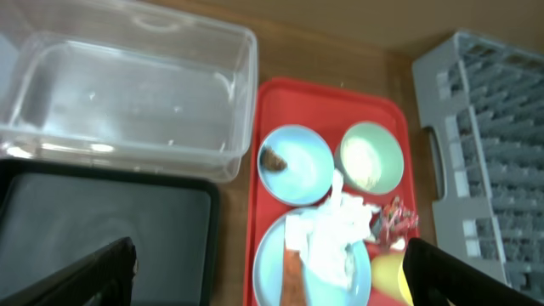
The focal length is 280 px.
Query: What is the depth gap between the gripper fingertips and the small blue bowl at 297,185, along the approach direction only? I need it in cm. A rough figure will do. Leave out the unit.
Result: 30
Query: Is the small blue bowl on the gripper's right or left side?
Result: right
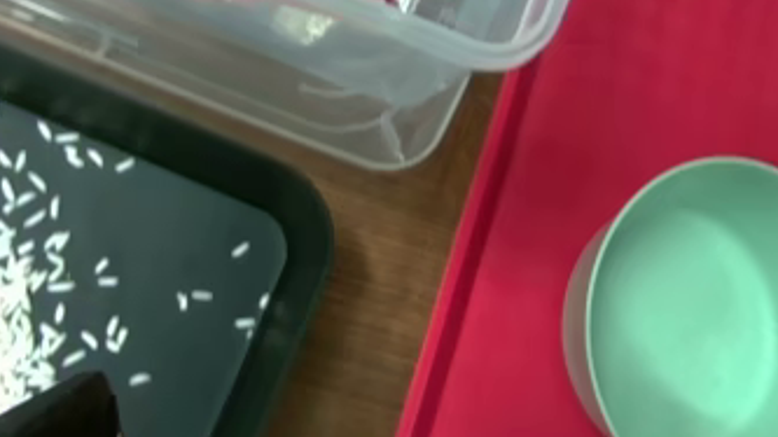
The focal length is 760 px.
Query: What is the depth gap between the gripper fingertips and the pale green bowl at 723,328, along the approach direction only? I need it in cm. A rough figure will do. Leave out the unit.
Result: 17
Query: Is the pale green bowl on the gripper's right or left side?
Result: right
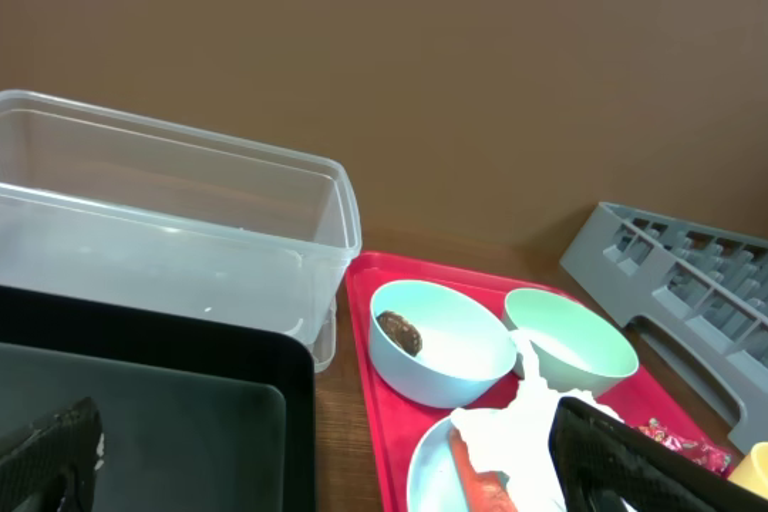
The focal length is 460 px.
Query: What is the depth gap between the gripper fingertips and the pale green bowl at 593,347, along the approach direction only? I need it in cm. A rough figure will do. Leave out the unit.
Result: 29
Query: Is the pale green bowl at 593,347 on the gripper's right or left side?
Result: right
